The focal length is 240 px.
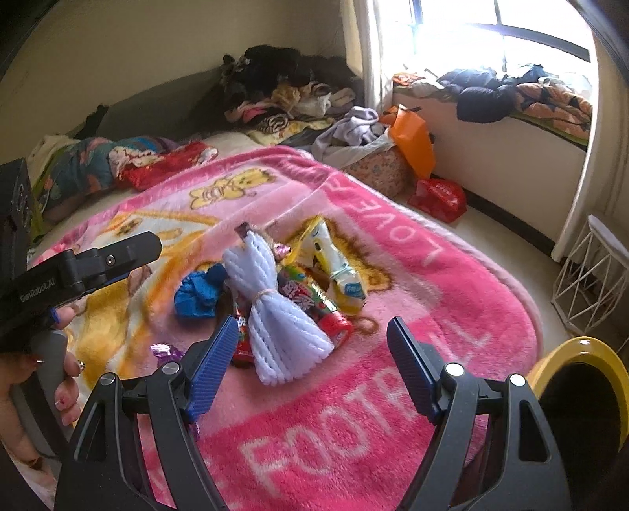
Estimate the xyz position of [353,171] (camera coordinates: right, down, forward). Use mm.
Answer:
(231, -499, 1307)

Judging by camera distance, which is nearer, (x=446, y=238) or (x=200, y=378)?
(x=200, y=378)

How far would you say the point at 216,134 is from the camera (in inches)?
61.61

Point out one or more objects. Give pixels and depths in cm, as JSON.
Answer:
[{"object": "blanket", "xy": [354, 432], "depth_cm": 14.1}]

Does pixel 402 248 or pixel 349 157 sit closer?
pixel 402 248

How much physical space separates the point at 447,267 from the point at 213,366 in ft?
0.866

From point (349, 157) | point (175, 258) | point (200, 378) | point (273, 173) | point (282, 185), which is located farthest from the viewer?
point (349, 157)

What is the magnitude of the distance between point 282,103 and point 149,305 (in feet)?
5.186

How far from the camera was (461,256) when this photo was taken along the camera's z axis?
26.5 centimetres

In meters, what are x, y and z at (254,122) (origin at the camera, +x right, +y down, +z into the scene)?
(-0.404, -0.938, 1.442)

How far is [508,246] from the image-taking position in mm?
980

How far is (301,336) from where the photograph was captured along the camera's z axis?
0.580ft

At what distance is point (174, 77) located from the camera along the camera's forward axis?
141.6cm

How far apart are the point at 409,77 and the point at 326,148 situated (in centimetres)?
91.9

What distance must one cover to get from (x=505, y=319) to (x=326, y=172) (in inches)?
16.08

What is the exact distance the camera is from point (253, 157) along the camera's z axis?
0.678m

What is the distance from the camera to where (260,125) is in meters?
1.425

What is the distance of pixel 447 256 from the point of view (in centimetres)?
26.5
